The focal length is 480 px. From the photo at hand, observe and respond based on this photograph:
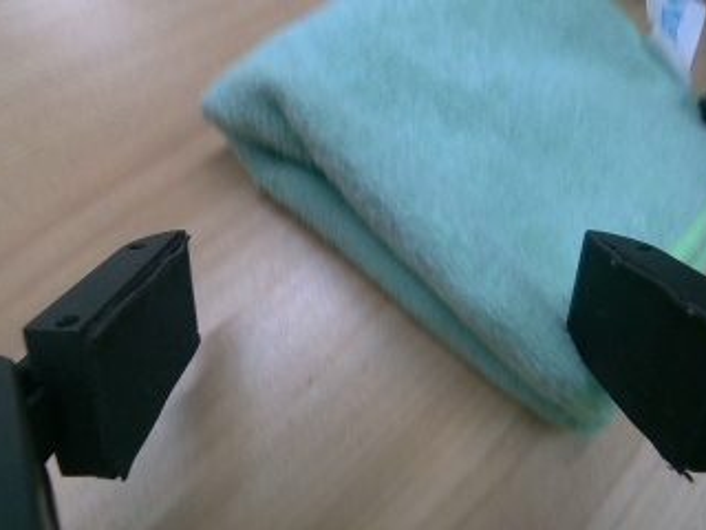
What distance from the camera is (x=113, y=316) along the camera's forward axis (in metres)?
0.069

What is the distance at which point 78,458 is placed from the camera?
6.8 cm

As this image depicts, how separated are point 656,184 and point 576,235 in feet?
0.111

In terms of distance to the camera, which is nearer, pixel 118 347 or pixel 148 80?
pixel 118 347

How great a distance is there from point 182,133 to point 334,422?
9.4 centimetres

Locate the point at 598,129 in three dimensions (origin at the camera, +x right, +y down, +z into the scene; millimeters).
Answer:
(70, -39, 136)

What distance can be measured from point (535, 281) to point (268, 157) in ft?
0.253

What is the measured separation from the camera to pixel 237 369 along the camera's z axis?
11.4 cm

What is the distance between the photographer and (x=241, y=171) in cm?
13.8

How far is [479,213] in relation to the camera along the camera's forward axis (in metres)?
0.113

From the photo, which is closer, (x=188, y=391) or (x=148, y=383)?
(x=148, y=383)

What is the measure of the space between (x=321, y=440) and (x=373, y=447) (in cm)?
1.2

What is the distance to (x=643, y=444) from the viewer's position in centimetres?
11.4

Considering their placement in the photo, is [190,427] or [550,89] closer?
[190,427]

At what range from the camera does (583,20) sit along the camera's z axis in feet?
0.488

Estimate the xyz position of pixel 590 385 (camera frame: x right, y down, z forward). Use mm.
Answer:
(48, 24, 96)

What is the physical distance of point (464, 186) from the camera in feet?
0.379
